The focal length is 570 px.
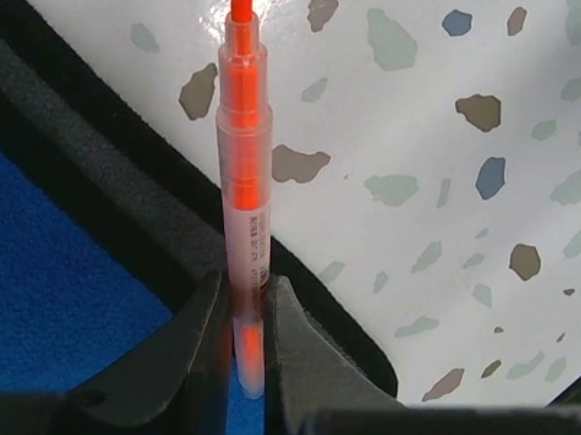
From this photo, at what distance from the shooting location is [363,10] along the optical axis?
149mm

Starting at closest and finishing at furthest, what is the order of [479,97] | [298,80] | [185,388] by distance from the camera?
[185,388] < [298,80] < [479,97]

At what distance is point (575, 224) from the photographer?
0.22 metres

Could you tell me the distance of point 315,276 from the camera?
0.610 feet

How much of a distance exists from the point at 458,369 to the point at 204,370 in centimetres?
17.1

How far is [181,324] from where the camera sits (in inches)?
4.15

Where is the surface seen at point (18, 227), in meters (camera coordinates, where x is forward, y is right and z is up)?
(0.137, -0.067, -0.002)

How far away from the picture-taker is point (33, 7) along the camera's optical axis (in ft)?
0.40

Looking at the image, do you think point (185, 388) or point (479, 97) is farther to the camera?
point (479, 97)

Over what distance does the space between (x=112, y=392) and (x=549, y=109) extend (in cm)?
16.7

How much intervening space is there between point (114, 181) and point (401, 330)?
122 millimetres

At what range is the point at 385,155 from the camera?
0.17m

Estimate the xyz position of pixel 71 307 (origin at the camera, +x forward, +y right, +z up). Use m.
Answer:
(0.153, -0.060, -0.024)

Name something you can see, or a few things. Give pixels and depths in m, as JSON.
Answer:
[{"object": "thin orange pen", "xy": [244, 130], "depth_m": 0.097}]

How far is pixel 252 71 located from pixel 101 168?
0.216ft

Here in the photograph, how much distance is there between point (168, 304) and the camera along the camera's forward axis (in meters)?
0.16

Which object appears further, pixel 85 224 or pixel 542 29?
pixel 542 29

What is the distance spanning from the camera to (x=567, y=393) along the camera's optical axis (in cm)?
27.0
